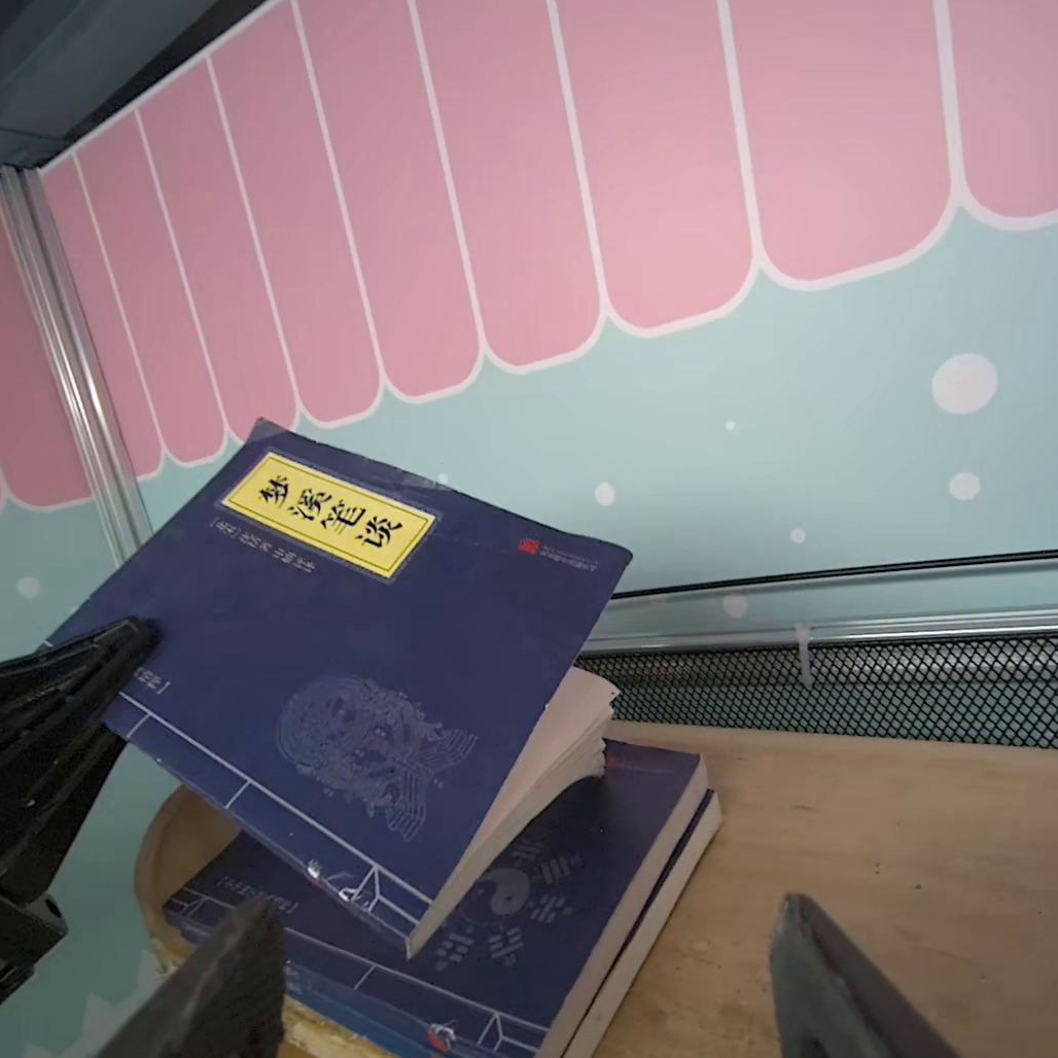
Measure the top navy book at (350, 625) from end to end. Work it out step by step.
True size ≈ 12.9 cm
Edges: (217, 805), (452, 489)
Size in pixels = sqrt((452 - 217)^2 + (805 - 489)^2) = 394 px
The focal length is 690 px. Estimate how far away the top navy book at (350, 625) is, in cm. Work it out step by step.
Depth = focal length * true size / size in pixels = 690 * 12.9 / 394 = 22.6 cm
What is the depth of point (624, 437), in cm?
49.8
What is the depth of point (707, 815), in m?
0.26
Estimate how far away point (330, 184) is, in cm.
56.7
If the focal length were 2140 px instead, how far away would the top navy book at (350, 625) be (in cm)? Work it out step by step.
Depth = focal length * true size / size in pixels = 2140 * 12.9 / 394 = 70.1 cm
